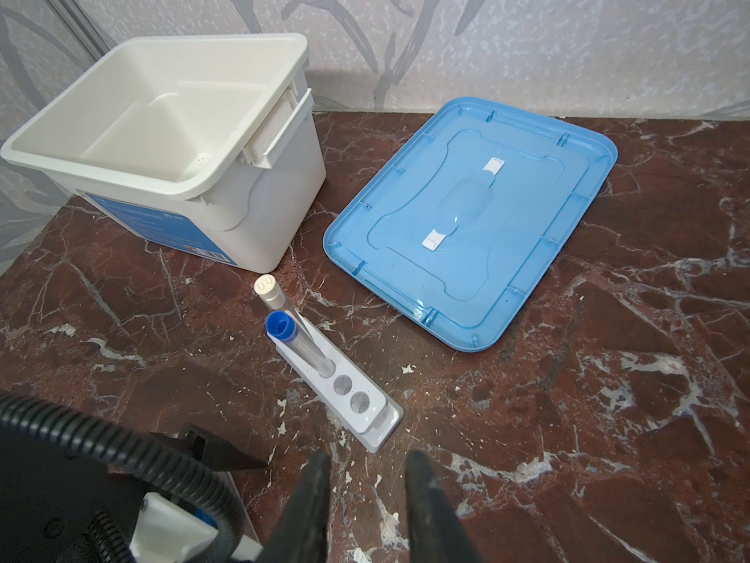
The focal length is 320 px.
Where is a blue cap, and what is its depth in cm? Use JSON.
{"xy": [279, 323], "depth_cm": 19.7}
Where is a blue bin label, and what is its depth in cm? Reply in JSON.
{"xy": [164, 227], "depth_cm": 39.2}
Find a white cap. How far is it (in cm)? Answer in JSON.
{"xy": [267, 288], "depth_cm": 21.2}
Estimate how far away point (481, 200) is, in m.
0.409
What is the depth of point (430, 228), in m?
0.404
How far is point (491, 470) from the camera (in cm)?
27.8
